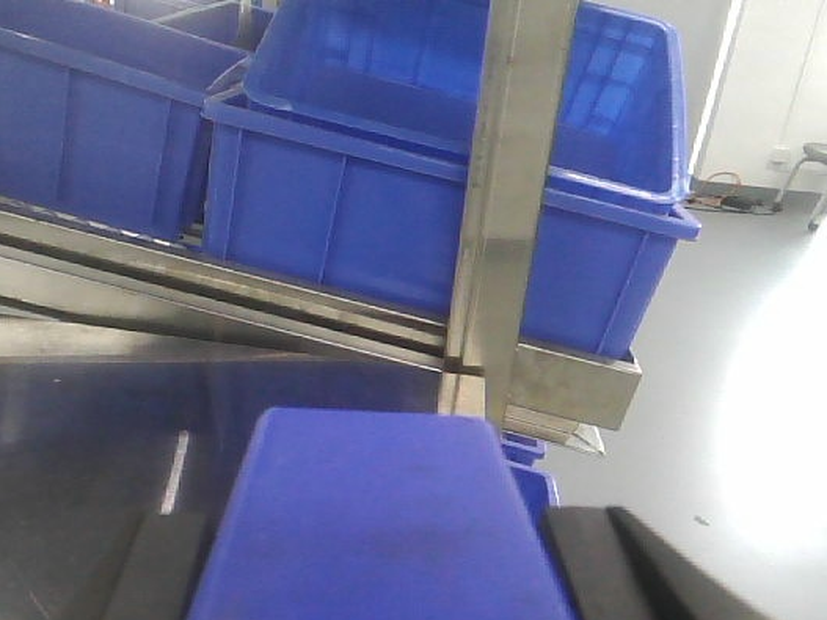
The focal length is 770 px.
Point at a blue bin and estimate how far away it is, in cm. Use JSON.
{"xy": [383, 611], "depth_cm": 7.9}
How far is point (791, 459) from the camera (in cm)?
230.6
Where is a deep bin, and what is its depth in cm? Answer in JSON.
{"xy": [372, 226], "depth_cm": 76.0}
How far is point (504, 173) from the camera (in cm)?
64.9
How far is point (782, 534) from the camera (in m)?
1.98
